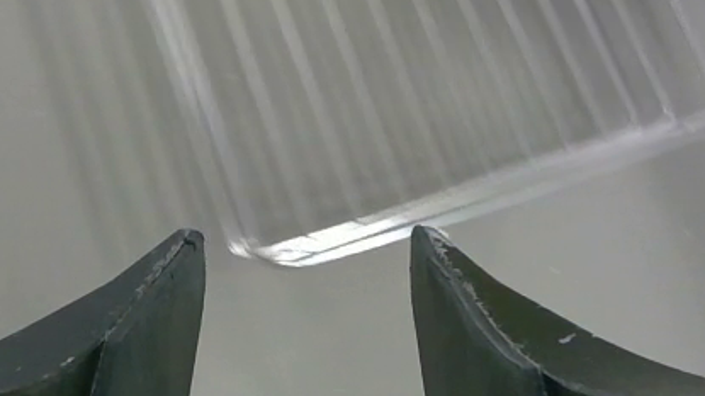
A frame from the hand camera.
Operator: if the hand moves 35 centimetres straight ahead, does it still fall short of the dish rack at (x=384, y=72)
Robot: nope
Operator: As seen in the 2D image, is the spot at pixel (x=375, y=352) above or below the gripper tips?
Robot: below
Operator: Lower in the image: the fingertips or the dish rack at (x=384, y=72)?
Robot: the fingertips
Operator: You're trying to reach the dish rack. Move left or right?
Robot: right
